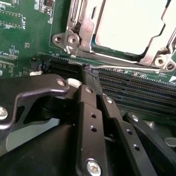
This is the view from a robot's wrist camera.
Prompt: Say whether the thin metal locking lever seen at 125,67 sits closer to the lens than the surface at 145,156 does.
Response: no

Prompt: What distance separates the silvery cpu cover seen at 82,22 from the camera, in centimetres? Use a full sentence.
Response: The distance from the camera to the silvery cpu cover seen at 82,22 is 13.3 centimetres.

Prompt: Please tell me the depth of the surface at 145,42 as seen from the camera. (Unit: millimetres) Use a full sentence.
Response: The distance from the camera to the surface at 145,42 is 138 millimetres.

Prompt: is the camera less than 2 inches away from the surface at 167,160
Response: no

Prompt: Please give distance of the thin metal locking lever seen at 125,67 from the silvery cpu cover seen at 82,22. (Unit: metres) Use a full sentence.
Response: The actual distance between the thin metal locking lever seen at 125,67 and the silvery cpu cover seen at 82,22 is close to 0.052 metres.

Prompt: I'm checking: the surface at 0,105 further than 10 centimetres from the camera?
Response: no

